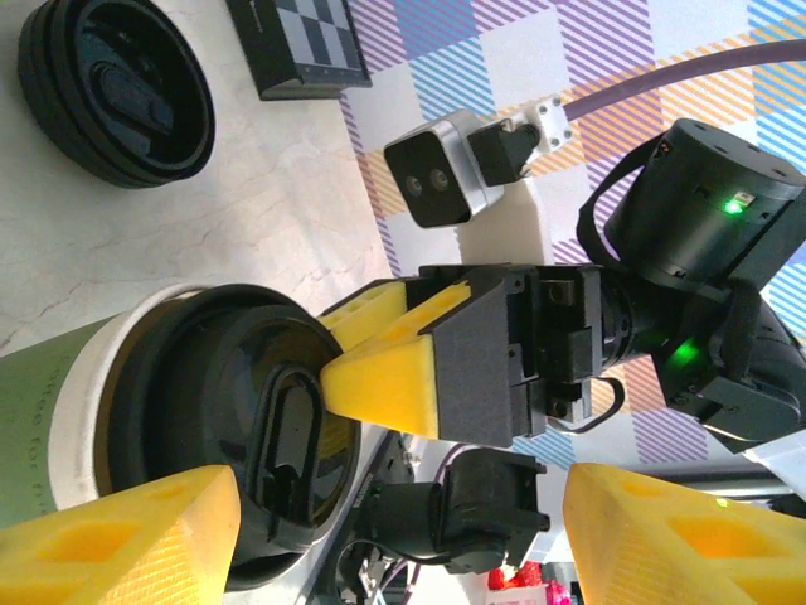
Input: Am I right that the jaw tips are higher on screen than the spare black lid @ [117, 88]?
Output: nope
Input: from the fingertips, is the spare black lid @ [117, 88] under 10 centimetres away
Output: nope
